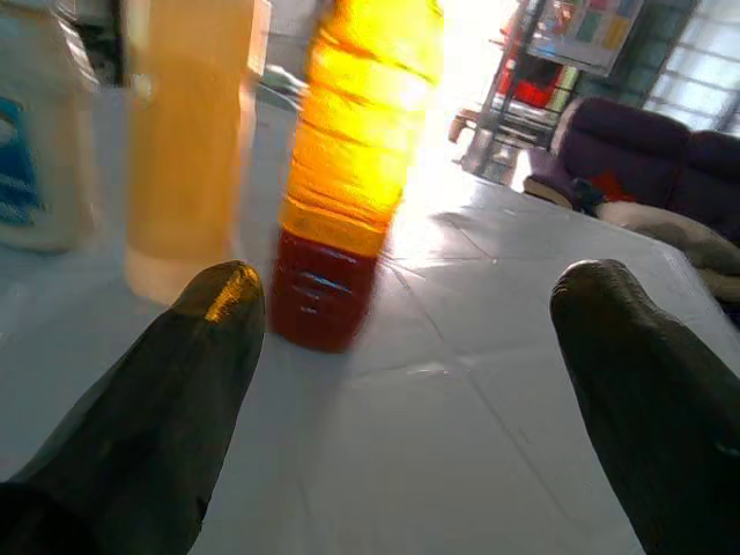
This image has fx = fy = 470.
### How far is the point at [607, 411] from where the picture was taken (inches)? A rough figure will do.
Maybe 3 in.

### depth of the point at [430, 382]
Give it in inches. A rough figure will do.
Around 10 in.

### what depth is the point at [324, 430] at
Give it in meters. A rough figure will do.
The depth is 0.20 m.

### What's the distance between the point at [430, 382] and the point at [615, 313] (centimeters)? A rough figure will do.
Estimated: 17 cm.

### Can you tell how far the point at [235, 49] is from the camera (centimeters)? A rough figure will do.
19 cm or so.

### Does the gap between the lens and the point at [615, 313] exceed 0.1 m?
no

